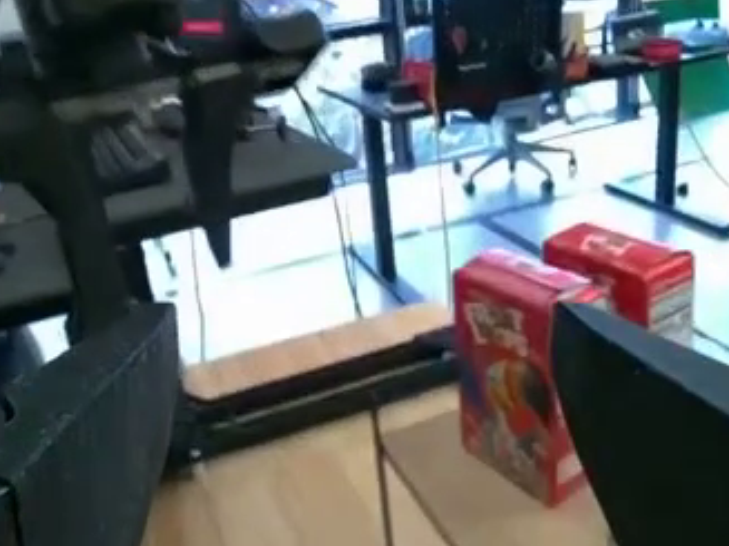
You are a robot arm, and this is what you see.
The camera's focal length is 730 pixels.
**Question:** From the camera's view, does the red box located at (509, 290) sit left or right of the gripper?
Options: left | right
**Answer:** right

**Question:** Moving 54 cm along the pointing direction, do the gripper's fingertips undershoot the red box located at (509, 290)?
Options: No | Yes
**Answer:** No

